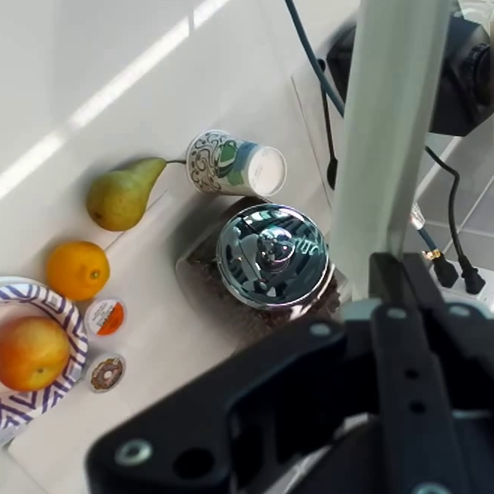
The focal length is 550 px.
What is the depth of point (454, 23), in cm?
75.1
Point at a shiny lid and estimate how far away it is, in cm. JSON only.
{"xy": [271, 254], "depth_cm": 62.3}
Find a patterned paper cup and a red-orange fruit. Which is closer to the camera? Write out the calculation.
Patterned paper cup: pixel (221, 164), depth ≈ 67.3 cm
Red-orange fruit: pixel (31, 356), depth ≈ 56.3 cm
Depths: 56.3 < 67.3
Closer: red-orange fruit
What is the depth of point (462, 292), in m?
0.717
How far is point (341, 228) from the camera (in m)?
0.181
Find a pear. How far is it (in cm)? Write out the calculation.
Pixel: (119, 201)
Edge pixels: (98, 176), (149, 201)
Size in pixels = √((149 − 98)² + (201 − 176)²) = 57 px
True size ≈ 6.2 cm
Distance from the camera = focal length × true size / size in pixels = 550 × 6.2 / 57 = 59.8 cm
